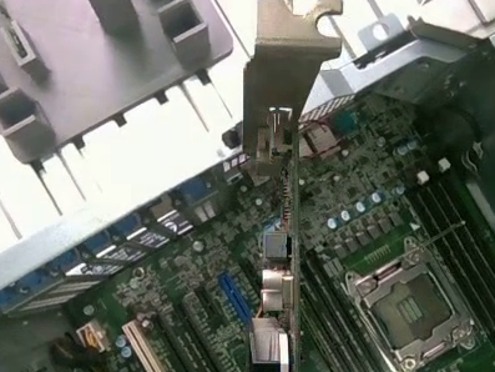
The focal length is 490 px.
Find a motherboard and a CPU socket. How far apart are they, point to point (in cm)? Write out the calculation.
Motherboard: pixel (429, 346), depth ≈ 39.3 cm
CPU socket: pixel (413, 308), depth ≈ 39.6 cm
Difference in the image plane ≈ 3.2 cm
Depth difference = 39.6 - 39.3 = 0.3 cm
Total distance = √(difference in the image plane² + depth difference²) = √(3.2² + 0.3²) = 3.2 cm
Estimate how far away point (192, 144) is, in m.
0.25
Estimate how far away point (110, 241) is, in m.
0.28
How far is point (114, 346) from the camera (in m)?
0.39
